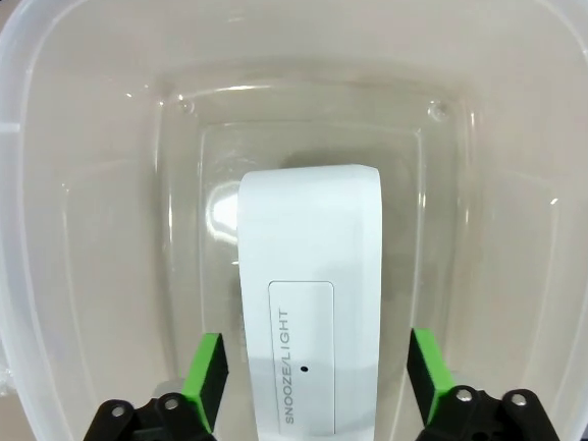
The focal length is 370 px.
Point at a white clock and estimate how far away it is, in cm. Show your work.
Pixel: (312, 251)
Opposite edges: (243, 314), (379, 314)
Apparent size = 379 - 243 = 136 px
Real size ~ 4.6 cm
Depth = focal length * real size / apparent size = 370 * 4.6 / 136 = 12.5 cm
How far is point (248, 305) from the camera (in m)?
0.122
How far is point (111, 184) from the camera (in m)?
0.158
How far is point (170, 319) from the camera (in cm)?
20.4
